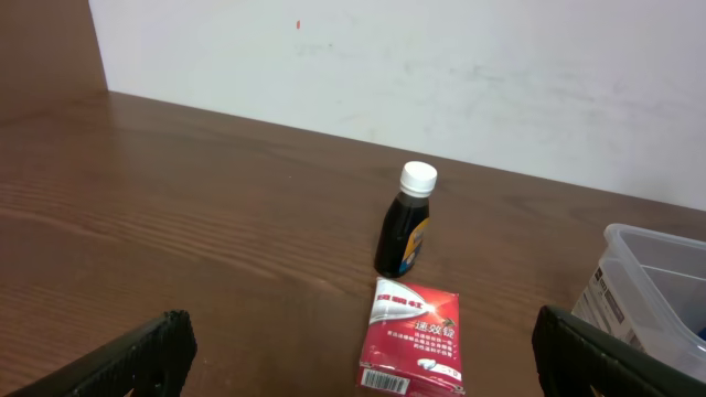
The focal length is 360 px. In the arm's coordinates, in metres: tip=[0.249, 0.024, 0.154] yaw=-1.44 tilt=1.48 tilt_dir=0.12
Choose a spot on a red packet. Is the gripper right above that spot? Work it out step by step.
Red packet: at (410, 357)
Going straight down, the gripper lands: below the image
Gap right in the image: about 0.058 m
Gap up in the image: about 0.084 m
Image right, in the arm's axes = (cos(yaw), sin(yaw)) = (cos(-1.44), sin(-1.44)) = (0.130, -0.991)
Image up, in the arm's axes = (-sin(yaw), cos(yaw)) = (0.991, 0.130)
Move = gap right * image right + gap up * image up = 0.058 * (0.130, -0.991) + 0.084 * (0.991, 0.130) = (0.091, -0.047) m
Goal = tip + move = (0.249, 0.024) + (0.091, -0.047) = (0.340, -0.023) m
Distance to move = sqrt(0.091^2 + (-0.047)^2) = 0.102 m
Lined up (within 0.02 m)? 0.102 >= 0.02, so no
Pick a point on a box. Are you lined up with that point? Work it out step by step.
Box: at (643, 297)
Going straight down, the gripper lands: below the image
Gap right in the image: about 0.210 m
Gap up in the image: about 0.108 m
Image right, in the arm's axes = (cos(yaw), sin(yaw)) = (cos(-1.44), sin(-1.44)) = (0.130, -0.991)
Image up, in the arm's axes = (-sin(yaw), cos(yaw)) = (0.991, 0.130)
Move = gap right * image right + gap up * image up = 0.210 * (0.130, -0.991) + 0.108 * (0.991, 0.130) = (0.134, -0.194) m
Goal = tip + move = (0.249, 0.024) + (0.134, -0.194) = (0.383, -0.170) m
Distance to move = sqrt(0.134^2 + (-0.194)^2) = 0.236 m
Lined up (within 0.02 m)? 0.236 >= 0.02, so no
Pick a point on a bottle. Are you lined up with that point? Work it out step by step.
Bottle: at (405, 222)
Going straight down, the gripper lands: below the image
Gap right in the image: about 0.061 m
Gap up in the image: about 0.200 m
Image right, in the arm's axes = (cos(yaw), sin(yaw)) = (cos(-1.44), sin(-1.44)) = (0.130, -0.991)
Image up, in the arm's axes = (-sin(yaw), cos(yaw)) = (0.991, 0.130)
Move = gap right * image right + gap up * image up = 0.061 * (0.130, -0.991) + 0.200 * (0.991, 0.130) = (0.206, -0.034) m
Goal = tip + move = (0.249, 0.024) + (0.206, -0.034) = (0.455, -0.010) m
Distance to move = sqrt(0.206^2 + (-0.034)^2) = 0.209 m
Lined up (within 0.02 m)? 0.209 >= 0.02, so no
